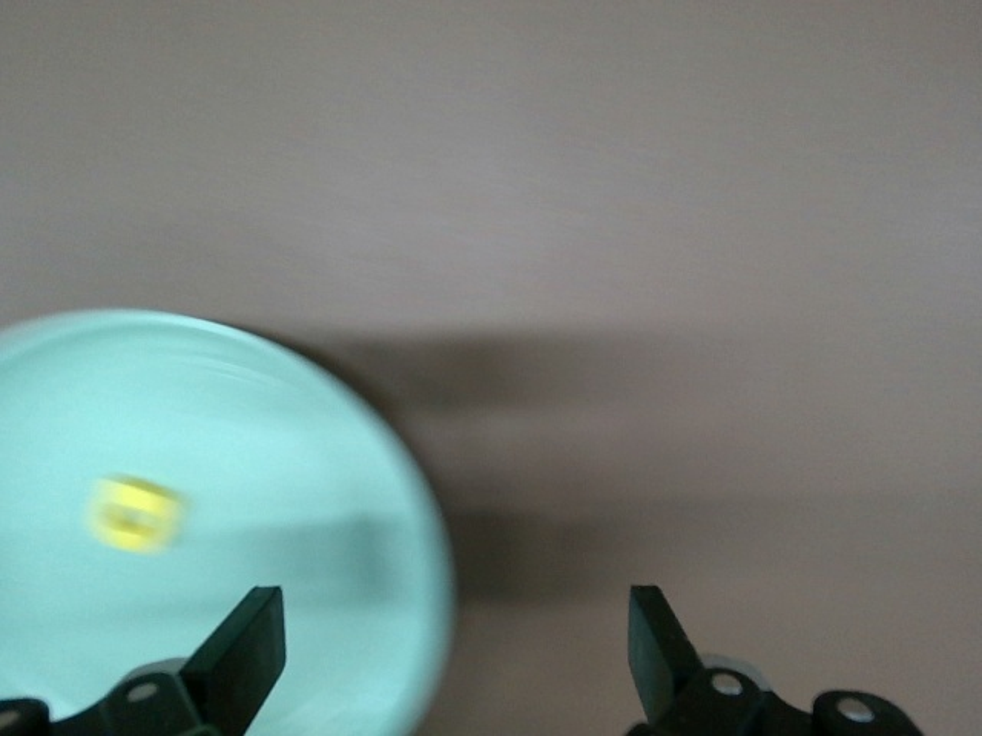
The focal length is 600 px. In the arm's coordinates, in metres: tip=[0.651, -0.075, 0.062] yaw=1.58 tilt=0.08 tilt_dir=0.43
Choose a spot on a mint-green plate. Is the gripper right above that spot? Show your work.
Mint-green plate: at (304, 499)
Where the gripper would land: (463, 502)
Gap right in the image ≈ -0.060 m
Gap up in the image ≈ 0.007 m
Image right, in the arm's axes = (cos(yaw), sin(yaw)) = (cos(1.58), sin(1.58)) = (-0.009, 1.000)
Image up, in the arm's axes = (-sin(yaw), cos(yaw)) = (-1.000, -0.009)
Move = gap right * image right + gap up * image up = -0.060 * (-0.009, 1.000) + 0.007 * (-1.000, -0.009) = (-0.006, -0.060) m
Goal = tip + move = (0.651, -0.075) + (-0.006, -0.060) = (0.645, -0.135) m
Distance to move = sqrt((-0.006)^2 + (-0.060)^2) = 0.060 m
Lined up (within 0.02 m)? 0.060 >= 0.02, so no
